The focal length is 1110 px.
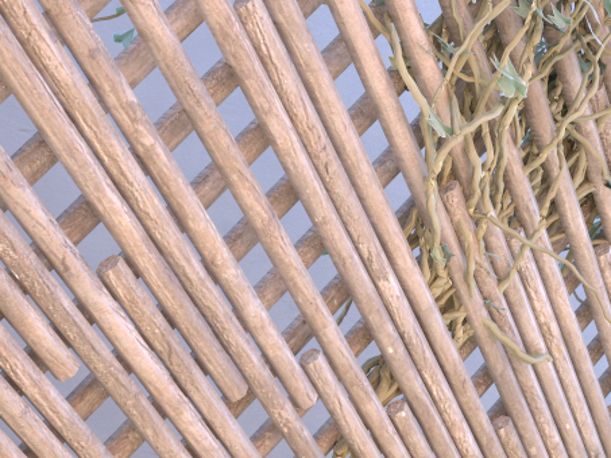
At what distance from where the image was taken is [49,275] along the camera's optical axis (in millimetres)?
1342

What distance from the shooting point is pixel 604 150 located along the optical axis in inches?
75.1

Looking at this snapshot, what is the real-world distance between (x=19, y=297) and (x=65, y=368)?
9 centimetres

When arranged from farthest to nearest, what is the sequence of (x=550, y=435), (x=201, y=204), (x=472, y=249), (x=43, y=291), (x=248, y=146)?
(x=550, y=435) → (x=472, y=249) → (x=248, y=146) → (x=201, y=204) → (x=43, y=291)

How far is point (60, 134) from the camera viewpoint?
1.34 m

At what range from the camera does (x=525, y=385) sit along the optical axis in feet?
6.10

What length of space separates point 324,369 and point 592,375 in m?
0.60

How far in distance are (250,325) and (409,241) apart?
0.34m

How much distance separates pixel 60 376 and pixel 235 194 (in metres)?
0.31

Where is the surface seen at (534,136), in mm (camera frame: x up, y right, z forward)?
(129, 339, 1818)

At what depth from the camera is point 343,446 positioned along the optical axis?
5.51ft

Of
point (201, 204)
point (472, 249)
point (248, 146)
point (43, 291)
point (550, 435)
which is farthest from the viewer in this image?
point (550, 435)

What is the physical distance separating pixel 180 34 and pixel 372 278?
1.25 ft

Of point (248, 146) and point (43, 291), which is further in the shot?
point (248, 146)

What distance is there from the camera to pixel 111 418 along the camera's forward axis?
118 inches

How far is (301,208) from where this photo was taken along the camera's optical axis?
10.7 feet

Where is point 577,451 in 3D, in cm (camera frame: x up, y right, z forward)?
(-36, 48, 197)

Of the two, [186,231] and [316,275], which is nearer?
[186,231]

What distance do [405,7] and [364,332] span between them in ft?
1.34

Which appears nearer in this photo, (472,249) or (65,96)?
(65,96)

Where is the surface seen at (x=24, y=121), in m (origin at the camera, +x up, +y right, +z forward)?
(0.20, -0.62, 2.86)

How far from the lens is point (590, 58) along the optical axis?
1776 millimetres

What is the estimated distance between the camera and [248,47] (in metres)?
1.48
